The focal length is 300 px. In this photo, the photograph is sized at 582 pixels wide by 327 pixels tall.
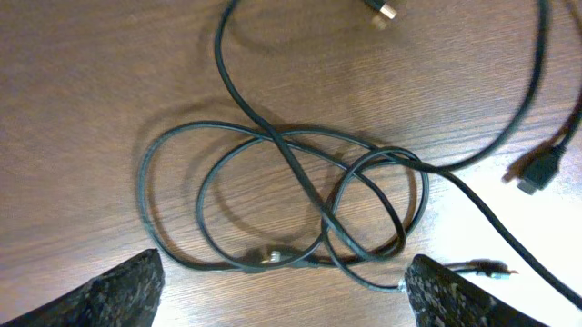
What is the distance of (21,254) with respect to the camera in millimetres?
281

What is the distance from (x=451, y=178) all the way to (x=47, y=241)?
0.39 meters

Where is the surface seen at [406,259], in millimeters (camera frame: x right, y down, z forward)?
(112, 93, 288)

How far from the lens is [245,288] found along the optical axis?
0.29 m

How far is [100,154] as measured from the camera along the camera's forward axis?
26.7 cm

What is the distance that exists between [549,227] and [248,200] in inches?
11.56

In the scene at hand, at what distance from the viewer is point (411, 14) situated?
0.829 ft

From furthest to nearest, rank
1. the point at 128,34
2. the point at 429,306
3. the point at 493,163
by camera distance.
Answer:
the point at 493,163 > the point at 128,34 > the point at 429,306

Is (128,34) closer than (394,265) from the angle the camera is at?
Yes

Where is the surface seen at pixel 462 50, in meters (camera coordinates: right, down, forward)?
(0.151, -0.101, 0.258)

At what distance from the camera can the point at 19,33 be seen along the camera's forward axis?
0.821ft

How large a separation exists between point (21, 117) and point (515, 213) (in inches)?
18.37

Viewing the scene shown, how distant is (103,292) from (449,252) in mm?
303

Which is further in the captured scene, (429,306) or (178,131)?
(178,131)

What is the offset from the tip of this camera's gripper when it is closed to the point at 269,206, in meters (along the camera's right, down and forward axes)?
(-0.020, 0.006, 0.182)

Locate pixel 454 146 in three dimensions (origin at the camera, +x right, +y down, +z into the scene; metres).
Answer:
(0.150, -0.016, 0.271)

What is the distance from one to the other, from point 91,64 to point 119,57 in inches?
1.01

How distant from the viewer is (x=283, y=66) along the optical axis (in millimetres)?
258

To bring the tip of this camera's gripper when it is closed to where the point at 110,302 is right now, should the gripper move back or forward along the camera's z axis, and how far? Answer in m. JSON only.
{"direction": "back", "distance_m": 0.028}

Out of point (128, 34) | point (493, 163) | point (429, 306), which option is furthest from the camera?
point (493, 163)

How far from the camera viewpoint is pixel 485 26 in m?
0.26

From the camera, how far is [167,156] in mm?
269

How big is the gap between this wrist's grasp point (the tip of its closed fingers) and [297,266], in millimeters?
202

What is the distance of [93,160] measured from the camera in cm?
26.8

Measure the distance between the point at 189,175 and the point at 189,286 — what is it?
11.1 centimetres

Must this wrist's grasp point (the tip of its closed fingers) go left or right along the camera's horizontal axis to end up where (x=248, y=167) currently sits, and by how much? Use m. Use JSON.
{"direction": "left", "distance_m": 0.038}
